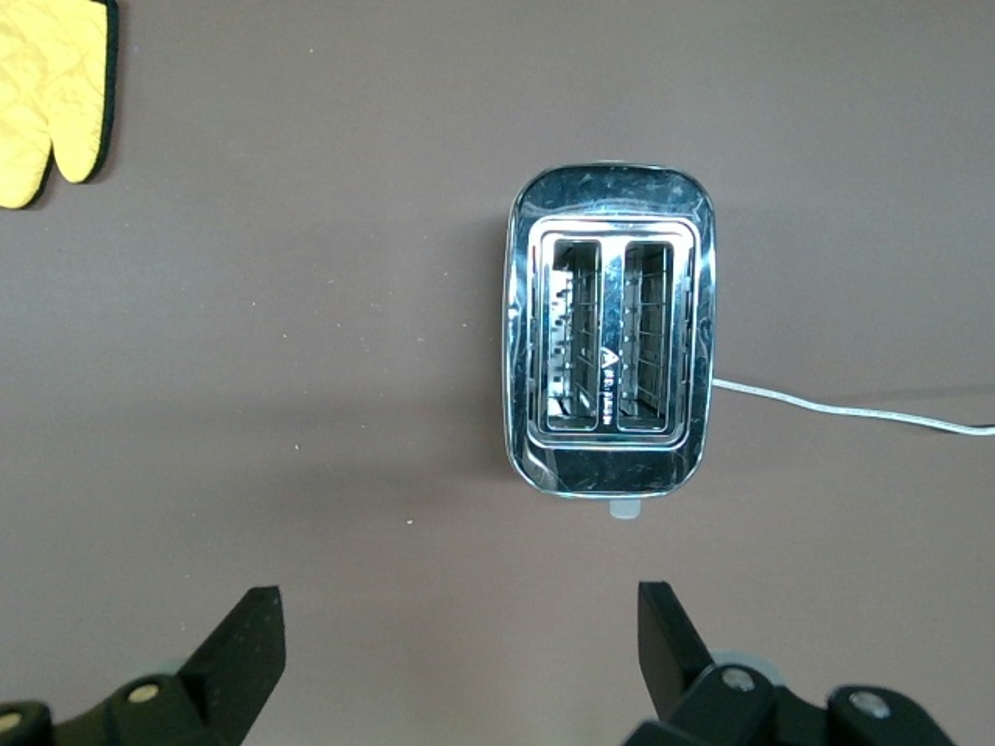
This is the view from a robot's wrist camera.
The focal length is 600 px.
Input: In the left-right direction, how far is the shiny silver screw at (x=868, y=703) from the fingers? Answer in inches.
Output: right: 2.7 in
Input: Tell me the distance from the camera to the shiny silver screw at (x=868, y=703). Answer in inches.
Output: about 3.7 in
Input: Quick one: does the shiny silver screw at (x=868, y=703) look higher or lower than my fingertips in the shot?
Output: lower
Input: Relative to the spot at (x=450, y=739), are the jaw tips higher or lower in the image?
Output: higher
